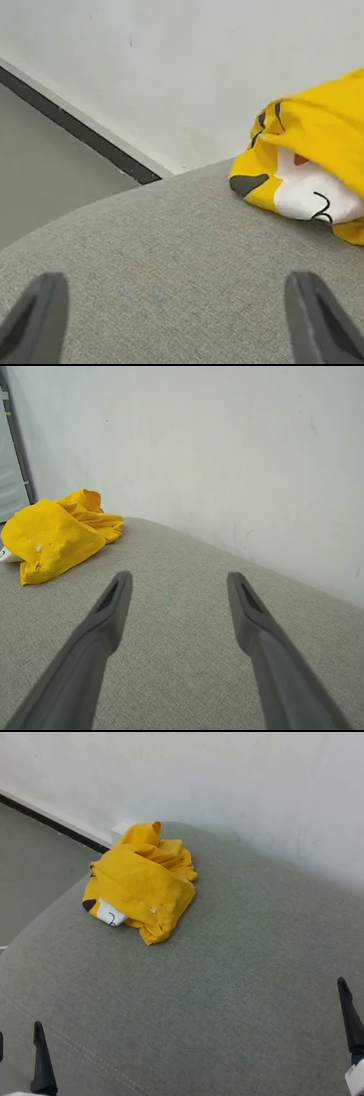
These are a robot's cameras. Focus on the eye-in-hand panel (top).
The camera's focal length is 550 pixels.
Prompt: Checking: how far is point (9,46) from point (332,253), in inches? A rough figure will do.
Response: 50

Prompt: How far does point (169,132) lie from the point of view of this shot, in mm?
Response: 1108

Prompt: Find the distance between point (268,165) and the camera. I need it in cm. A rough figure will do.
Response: 43

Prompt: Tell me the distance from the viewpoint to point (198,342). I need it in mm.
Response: 297

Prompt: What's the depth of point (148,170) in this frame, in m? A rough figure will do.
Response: 1.17

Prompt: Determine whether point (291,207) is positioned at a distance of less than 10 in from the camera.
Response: Nope.

